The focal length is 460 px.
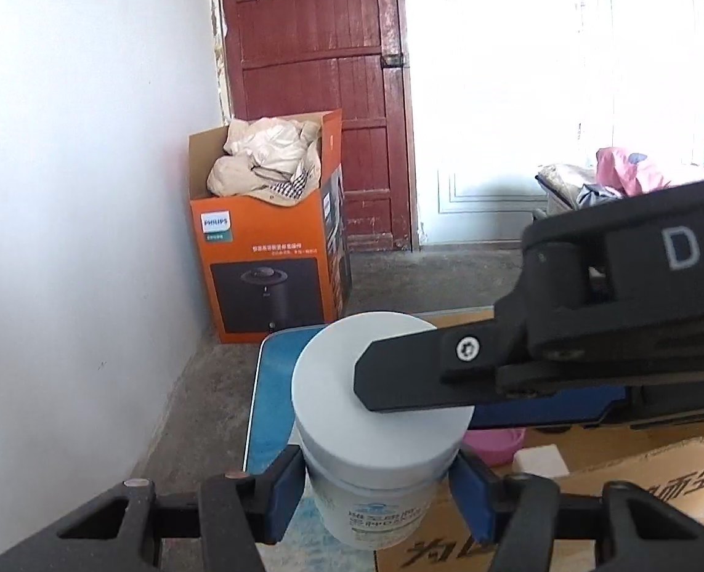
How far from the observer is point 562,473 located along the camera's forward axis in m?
0.34

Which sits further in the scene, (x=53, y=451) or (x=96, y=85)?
(x=96, y=85)

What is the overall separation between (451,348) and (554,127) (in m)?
2.31

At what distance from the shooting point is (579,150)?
2.06 m

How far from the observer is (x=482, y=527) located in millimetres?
91

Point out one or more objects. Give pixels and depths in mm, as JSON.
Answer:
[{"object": "red door", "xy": [312, 81], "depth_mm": 2000}, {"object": "wide white cap", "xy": [337, 407], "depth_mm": 113}, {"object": "white pill bottle", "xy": [380, 512], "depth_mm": 120}]

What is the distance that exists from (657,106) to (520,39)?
83.1 centimetres

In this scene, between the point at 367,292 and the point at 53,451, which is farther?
the point at 367,292

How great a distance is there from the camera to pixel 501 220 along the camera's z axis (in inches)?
87.60

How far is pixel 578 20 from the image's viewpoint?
1.80 meters

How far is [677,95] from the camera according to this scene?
6.150ft

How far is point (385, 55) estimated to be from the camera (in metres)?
1.93

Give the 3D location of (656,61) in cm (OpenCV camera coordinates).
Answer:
(155.5, -125.6, 181.6)

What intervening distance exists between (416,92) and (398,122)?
0.17 meters

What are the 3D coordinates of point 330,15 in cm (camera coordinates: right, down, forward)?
(-11.4, -126.4, 187.0)

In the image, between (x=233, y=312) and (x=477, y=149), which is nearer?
(x=233, y=312)

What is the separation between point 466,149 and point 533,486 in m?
2.19

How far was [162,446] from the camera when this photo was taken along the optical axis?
1.16 meters
